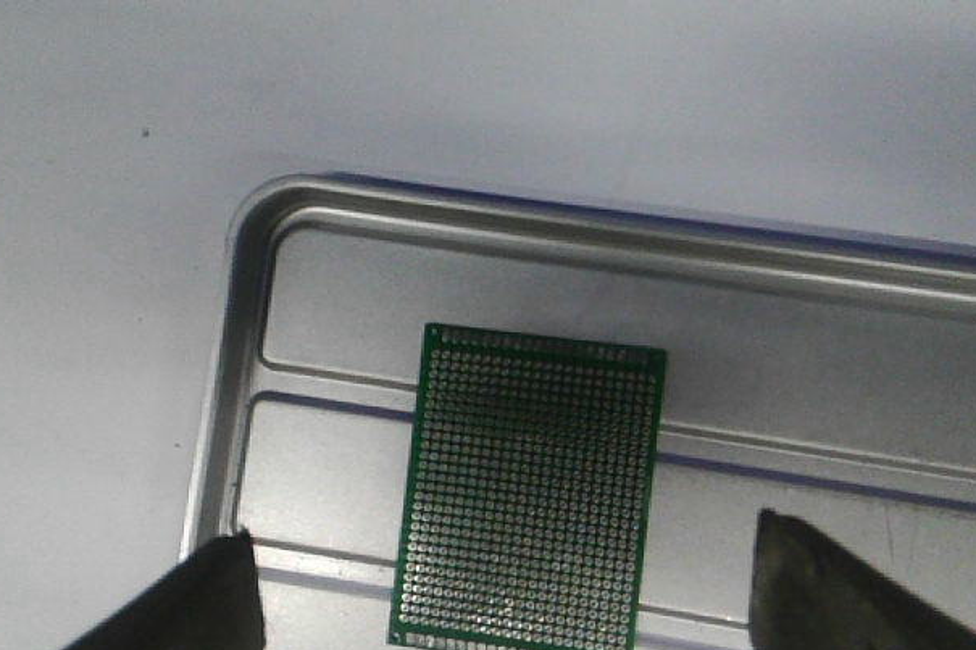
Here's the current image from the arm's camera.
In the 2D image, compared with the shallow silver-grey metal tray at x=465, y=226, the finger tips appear lower.
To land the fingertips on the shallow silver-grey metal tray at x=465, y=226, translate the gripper 1.0 cm to the left, 3.4 cm up and 10.0 cm forward.
